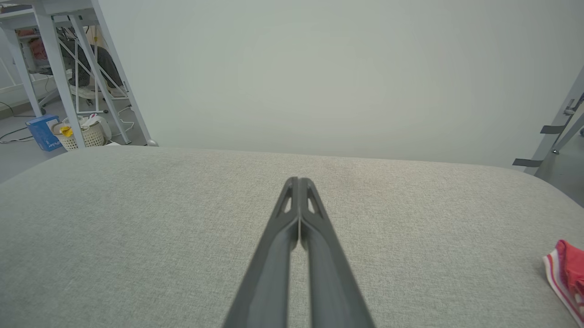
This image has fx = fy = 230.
Query: Which is further off, the spot at (x=504, y=228) or the spot at (x=184, y=113)?
Result: It's the spot at (x=184, y=113).
Query: Taking depth into account, what's the distance between the spot at (x=182, y=254) and the spot at (x=184, y=113)? Answer in m. Roughly is fine.
Result: About 0.48 metres.
Query: Of the two, the spot at (x=182, y=254) and the spot at (x=442, y=121), which is closest to the camera?
Result: I'd say the spot at (x=182, y=254).
Query: Which object lies further away from the lens, the spot at (x=333, y=136) or the spot at (x=85, y=171)?
Result: That would be the spot at (x=333, y=136).
